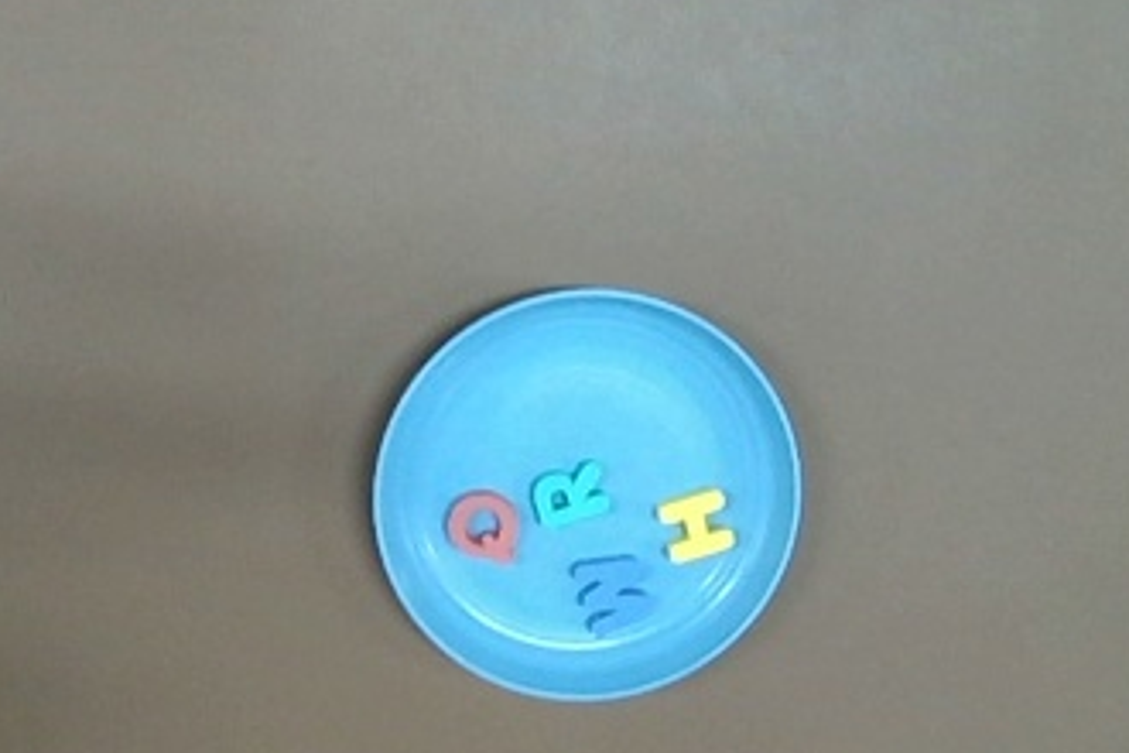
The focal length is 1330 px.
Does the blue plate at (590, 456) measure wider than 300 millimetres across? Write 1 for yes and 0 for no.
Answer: 0
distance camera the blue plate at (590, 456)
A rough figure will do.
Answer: 627 millimetres.
